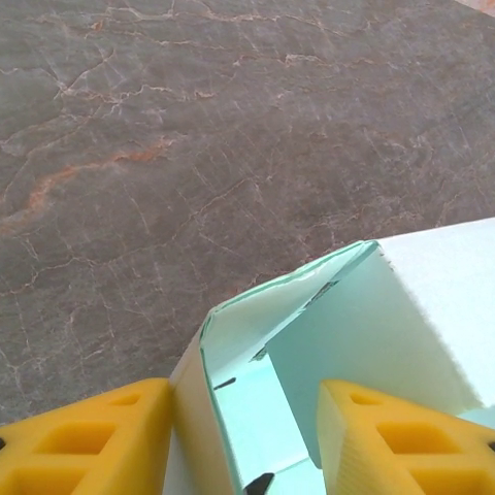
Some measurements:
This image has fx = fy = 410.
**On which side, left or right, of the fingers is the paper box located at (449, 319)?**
Right, that's it.

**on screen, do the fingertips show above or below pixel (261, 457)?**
In the picture, the fingertips are above pixel (261, 457).

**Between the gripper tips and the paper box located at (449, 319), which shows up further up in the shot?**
The paper box located at (449, 319) is further up in the shot.

